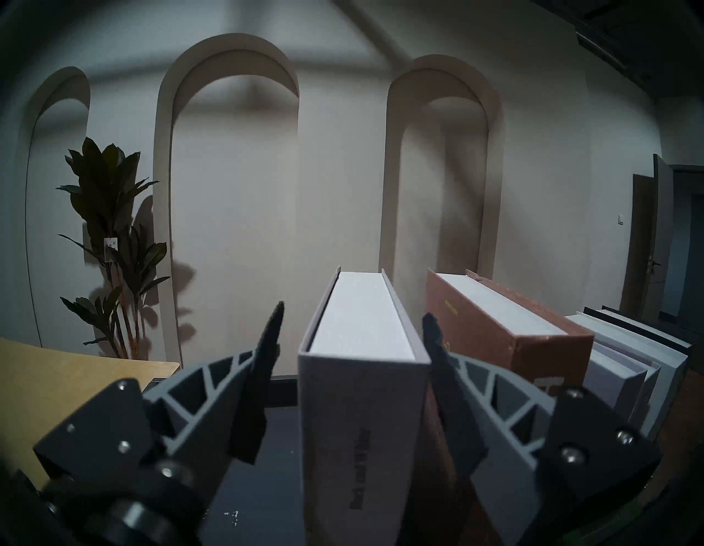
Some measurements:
So is the spot at pixel (564, 133) further from the camera than 1 m, would you say? (yes/no) Answer: yes
In the actual world, the brown book at (506, 335) is how far from the spot at pixel (305, 224) in m? Number only. Answer: 1.45
2.7 m — is the spot at pixel (510, 30) closer than that to the camera? (yes/no) Answer: yes
